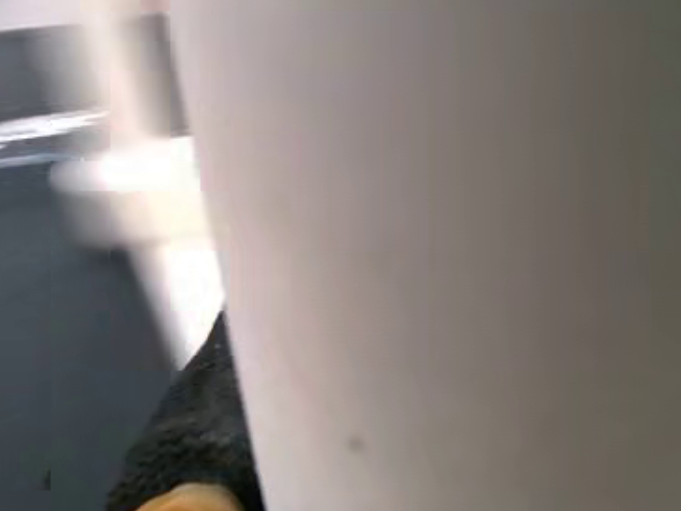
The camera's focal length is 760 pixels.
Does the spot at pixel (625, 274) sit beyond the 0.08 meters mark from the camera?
No
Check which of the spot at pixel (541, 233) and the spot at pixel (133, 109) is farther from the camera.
The spot at pixel (133, 109)
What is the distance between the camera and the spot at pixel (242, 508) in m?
Roughly 0.067 meters
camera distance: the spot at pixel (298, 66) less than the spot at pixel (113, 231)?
Yes
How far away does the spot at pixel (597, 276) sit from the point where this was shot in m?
Roughly 0.045 meters
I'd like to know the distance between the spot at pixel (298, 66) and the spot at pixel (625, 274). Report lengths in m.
Roughly 0.023 meters
